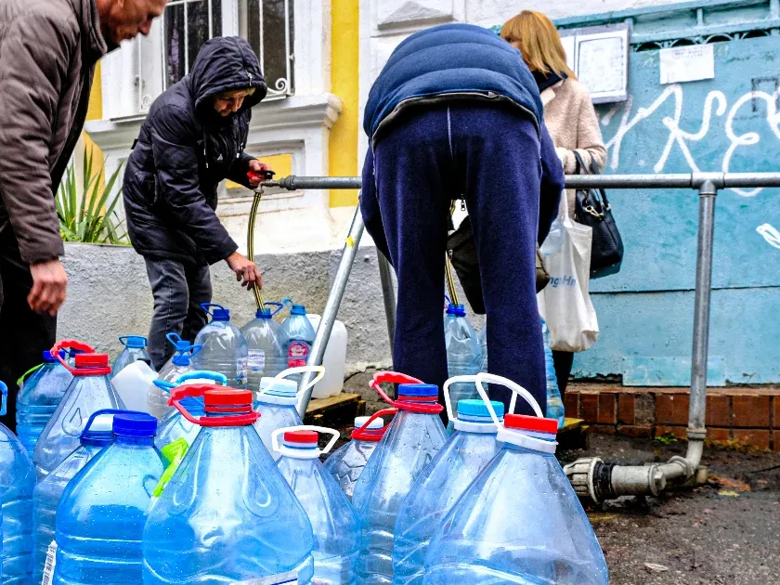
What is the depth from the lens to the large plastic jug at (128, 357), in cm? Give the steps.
Opposite edges: (120, 336), (119, 371)
Actual size across the view ≈ 16.0 cm
Apparent size = √((120 − 119)² + (371 − 336)²) = 35 px
Focal length ≈ 850 px
Depth = focal length × actual size ÷ apparent size = 850 × 16.0 ÷ 35 = 388.6 cm
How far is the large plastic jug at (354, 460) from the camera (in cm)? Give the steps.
Opposite edges: (391, 411), (347, 496)
Actual size across the view ≈ 21.7 cm
Apparent size = √((391 − 347)² + (496 − 411)²) = 96 px
Depth = focal length × actual size ÷ apparent size = 850 × 21.7 ÷ 96 = 192.1 cm
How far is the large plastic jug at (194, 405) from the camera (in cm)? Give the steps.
Opposite edges: (188, 371), (188, 444)
Actual size across the view ≈ 17.1 cm
Apparent size = 444 − 371 = 73 px
Depth = focal length × actual size ÷ apparent size = 850 × 17.1 ÷ 73 = 199.1 cm
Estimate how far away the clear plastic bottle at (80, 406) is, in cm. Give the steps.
Opposite edges: (106, 354), (38, 479)
Actual size across the view ≈ 36.7 cm
Apparent size = √((106 − 38)² + (479 − 354)²) = 142 px
Depth = focal length × actual size ÷ apparent size = 850 × 36.7 ÷ 142 = 219.7 cm
